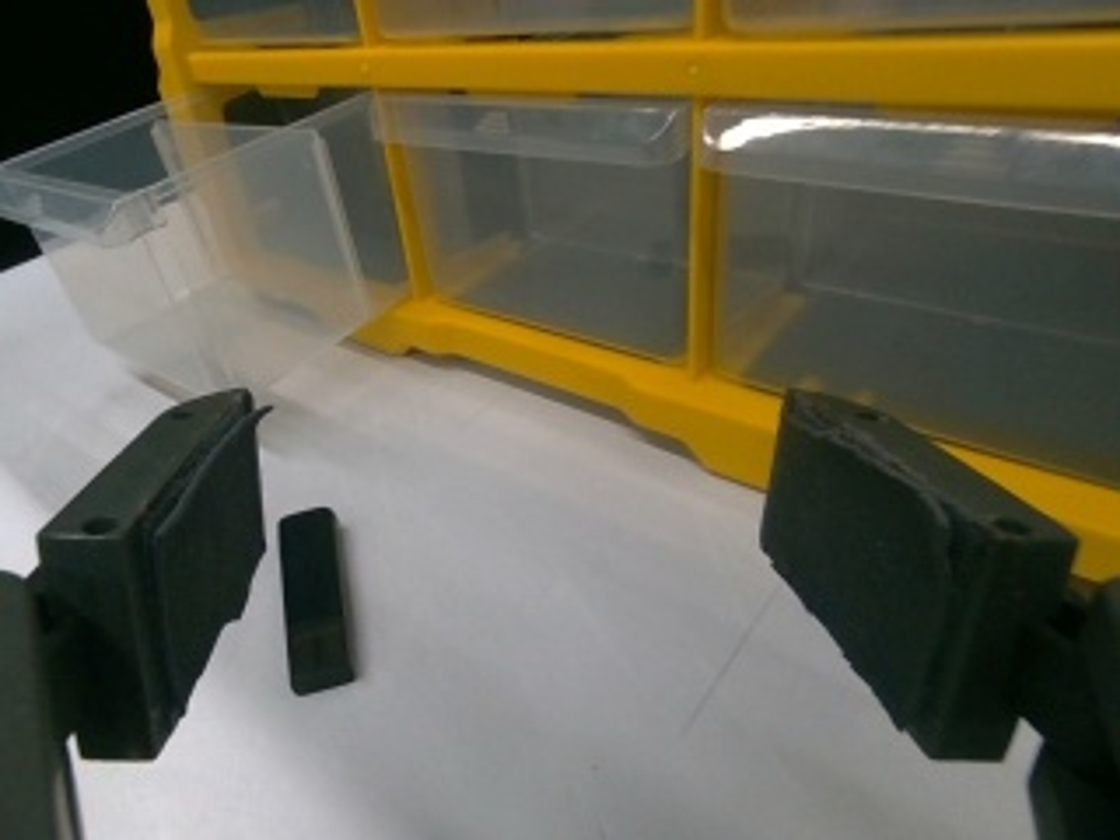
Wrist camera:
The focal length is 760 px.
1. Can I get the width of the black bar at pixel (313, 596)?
approx. 17 mm
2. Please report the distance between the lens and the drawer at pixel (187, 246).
approx. 233 mm
